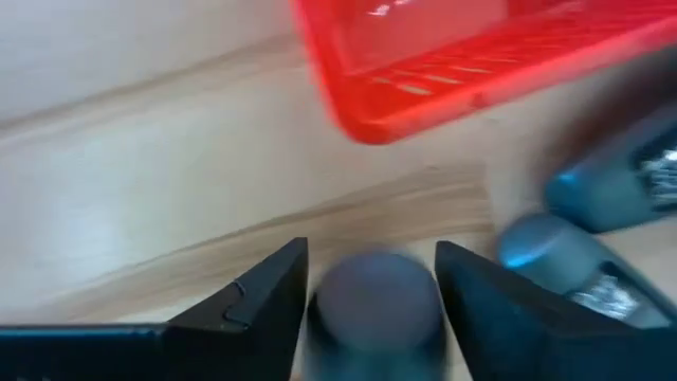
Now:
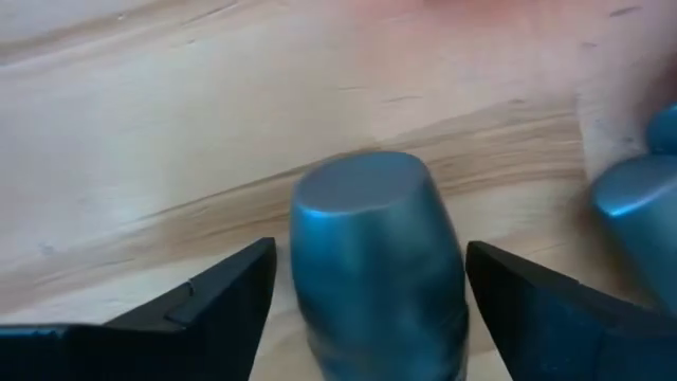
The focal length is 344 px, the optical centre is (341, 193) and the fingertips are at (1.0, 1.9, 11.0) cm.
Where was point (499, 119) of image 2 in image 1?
[417, 183]
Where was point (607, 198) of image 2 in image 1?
[511, 249]
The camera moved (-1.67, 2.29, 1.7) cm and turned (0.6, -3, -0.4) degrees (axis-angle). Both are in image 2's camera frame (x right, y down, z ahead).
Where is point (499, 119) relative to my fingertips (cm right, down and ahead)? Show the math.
Match in image 1: (417, 183)
Lens distortion: small
With the camera's turn undone = (417, 183) rotated by (-0.6, 3, 0.4) degrees = (436, 187)
Parallax in y = 187 - 119 = 68 px
Pixels from centre = 187 - 193 = -6 px
Depth = (focal length * move down - pixels from centre * move ahead) / parallax = (344 * 2.29 - (-6) * 1.7) / 68 = (787.76 - (-10.2)) / 68 = 797.96 / 68 = 11.7 cm
Right of the camera = (x - centre x) * depth / focal length = (499 - 341) * 11.7 / 344 = 5.4 cm
Down from the camera = (y - centre y) * depth / focal length = (119 - 193) * 11.7 / 344 = -2.5 cm
Offset = (right, down, depth) - fingertips = (5.4, -2.5, 11.7) - (1.0, 1.9, 11.0) = (4.4, -4.4, 0.7) cm
If I closed now, would that point be between the fingertips? no
